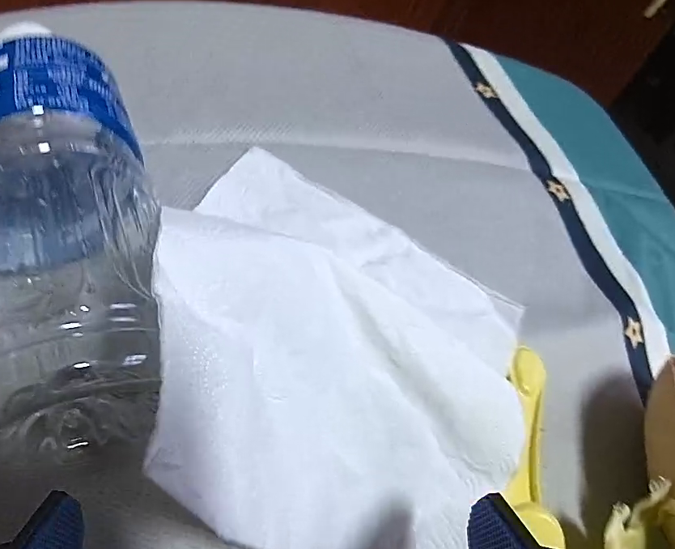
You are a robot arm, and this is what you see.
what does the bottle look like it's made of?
Clear plastic.
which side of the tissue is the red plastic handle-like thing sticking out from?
It's yellow, not red, and it sticks out from the right side of the tissue.
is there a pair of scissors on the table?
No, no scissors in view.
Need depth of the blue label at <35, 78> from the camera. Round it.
~10 centimetres
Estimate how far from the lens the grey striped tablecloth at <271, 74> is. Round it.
~24 centimetres
